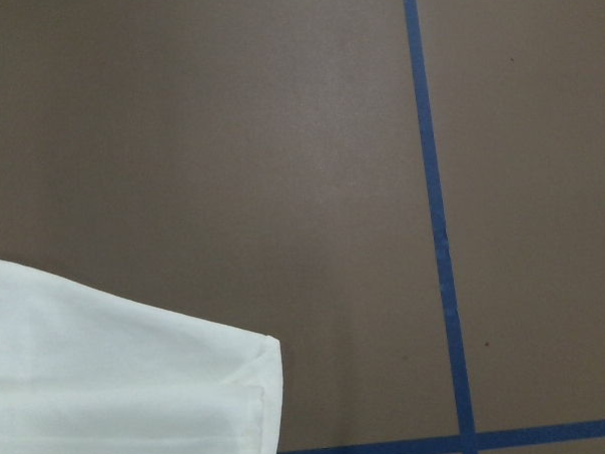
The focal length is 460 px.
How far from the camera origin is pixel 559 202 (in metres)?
0.326

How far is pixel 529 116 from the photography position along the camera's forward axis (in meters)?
0.341

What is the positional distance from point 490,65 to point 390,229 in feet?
0.506

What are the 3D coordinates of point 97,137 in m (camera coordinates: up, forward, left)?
(0.059, 0.309, 0.136)

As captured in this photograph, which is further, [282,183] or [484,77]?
[484,77]

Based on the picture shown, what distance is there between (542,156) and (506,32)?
105 mm

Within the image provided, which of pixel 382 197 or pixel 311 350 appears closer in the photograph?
pixel 311 350

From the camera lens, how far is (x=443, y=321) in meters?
0.298

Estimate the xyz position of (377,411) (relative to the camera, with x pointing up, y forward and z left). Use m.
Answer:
(-0.112, 0.281, -0.045)

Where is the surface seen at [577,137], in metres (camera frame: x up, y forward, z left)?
(0.066, 0.340, -0.204)

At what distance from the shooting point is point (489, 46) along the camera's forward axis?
35.4 cm

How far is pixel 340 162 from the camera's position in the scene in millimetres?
319

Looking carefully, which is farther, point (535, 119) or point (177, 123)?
point (535, 119)

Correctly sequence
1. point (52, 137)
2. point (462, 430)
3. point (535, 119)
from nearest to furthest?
1. point (462, 430)
2. point (52, 137)
3. point (535, 119)

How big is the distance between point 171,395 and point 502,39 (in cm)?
34.6

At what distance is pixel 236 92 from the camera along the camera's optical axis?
0.326 meters

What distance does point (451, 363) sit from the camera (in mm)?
292

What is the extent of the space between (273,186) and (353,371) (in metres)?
0.129

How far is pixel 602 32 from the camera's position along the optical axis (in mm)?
367

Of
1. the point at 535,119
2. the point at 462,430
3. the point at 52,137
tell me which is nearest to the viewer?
the point at 462,430

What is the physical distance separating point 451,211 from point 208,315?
0.175 m

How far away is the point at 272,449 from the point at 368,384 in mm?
68

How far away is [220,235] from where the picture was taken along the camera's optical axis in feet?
0.984
